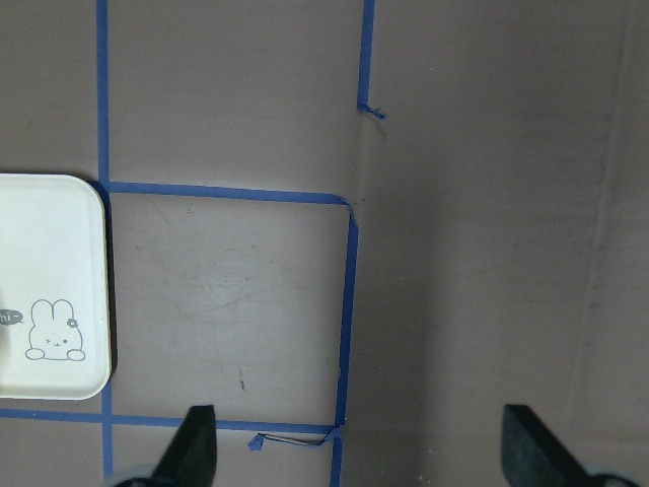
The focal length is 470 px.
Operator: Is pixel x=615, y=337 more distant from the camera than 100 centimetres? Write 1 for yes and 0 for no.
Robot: 0
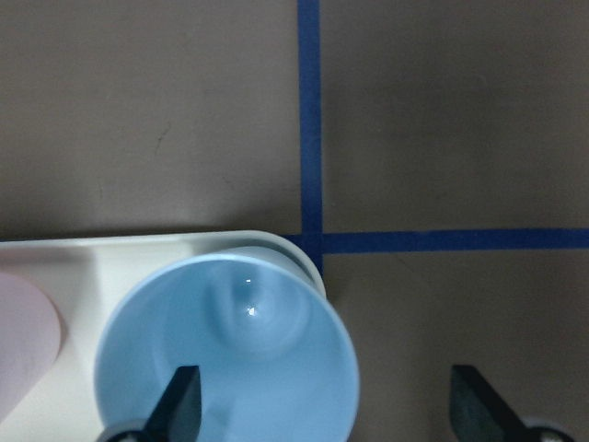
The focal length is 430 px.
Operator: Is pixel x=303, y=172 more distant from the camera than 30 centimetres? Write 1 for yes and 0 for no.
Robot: 0
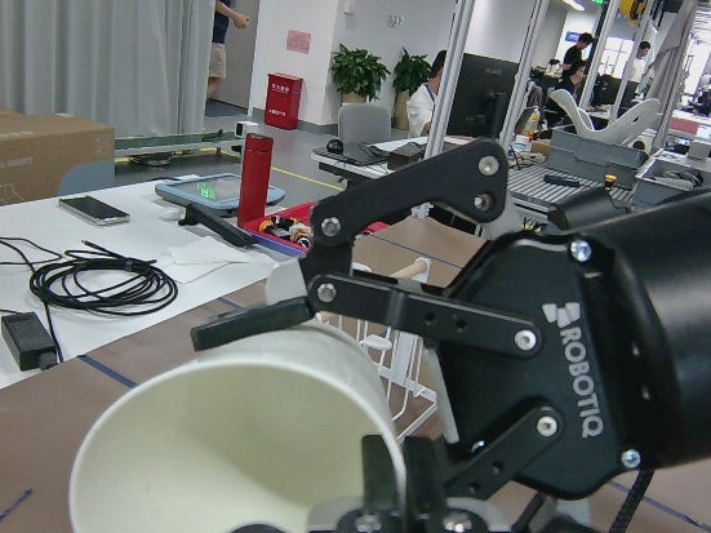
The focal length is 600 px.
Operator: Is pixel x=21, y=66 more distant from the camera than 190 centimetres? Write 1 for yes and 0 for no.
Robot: 1
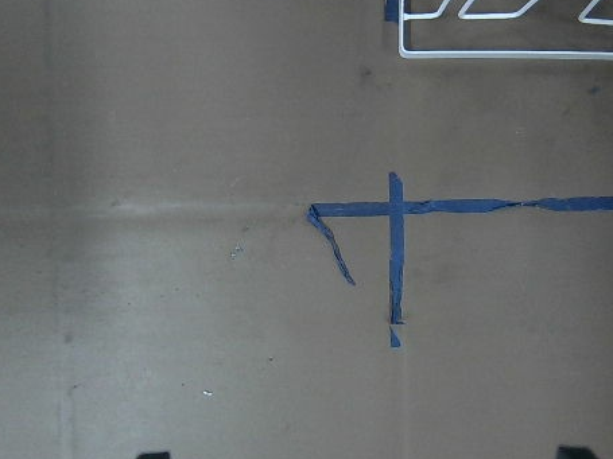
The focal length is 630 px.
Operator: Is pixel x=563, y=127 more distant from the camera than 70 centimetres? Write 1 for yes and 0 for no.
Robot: 0
